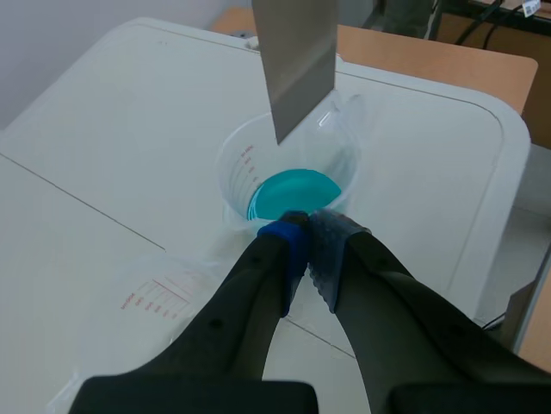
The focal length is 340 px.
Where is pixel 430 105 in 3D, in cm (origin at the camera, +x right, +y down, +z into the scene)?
(15.1, -10.7, 33.4)

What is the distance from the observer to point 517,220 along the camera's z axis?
0.951 meters

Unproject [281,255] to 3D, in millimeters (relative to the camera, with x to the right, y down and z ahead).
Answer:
(1, 12, 100)

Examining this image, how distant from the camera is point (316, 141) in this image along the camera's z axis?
285mm

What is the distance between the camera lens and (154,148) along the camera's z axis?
377mm

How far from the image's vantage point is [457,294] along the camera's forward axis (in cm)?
24.6

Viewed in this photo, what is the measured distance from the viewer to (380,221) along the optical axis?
28.5 cm

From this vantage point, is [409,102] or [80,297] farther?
[409,102]

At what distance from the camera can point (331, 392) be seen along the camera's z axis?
22.9cm

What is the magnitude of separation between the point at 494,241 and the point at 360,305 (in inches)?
8.61

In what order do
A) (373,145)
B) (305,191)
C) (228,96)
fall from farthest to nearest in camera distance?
(228,96) > (373,145) > (305,191)

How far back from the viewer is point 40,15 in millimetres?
540

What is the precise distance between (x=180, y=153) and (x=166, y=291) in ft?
0.496

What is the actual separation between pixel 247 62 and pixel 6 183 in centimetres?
31.9

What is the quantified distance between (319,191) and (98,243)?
0.220m

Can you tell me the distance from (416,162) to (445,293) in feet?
0.394

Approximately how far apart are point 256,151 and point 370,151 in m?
0.118

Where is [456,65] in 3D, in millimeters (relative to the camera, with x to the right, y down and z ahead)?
(340, -282, 641)

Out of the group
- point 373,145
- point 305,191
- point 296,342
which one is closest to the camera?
point 296,342

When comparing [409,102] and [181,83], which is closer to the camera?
[409,102]

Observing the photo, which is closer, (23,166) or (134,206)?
(134,206)

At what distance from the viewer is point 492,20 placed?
768mm

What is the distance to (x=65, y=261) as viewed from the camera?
1.064 feet
